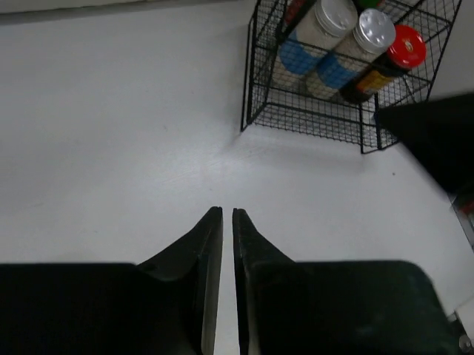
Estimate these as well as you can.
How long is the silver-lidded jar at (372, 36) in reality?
My estimate is 15.2 cm.
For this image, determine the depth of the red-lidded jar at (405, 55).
The red-lidded jar at (405, 55) sits about 39.6 cm away.
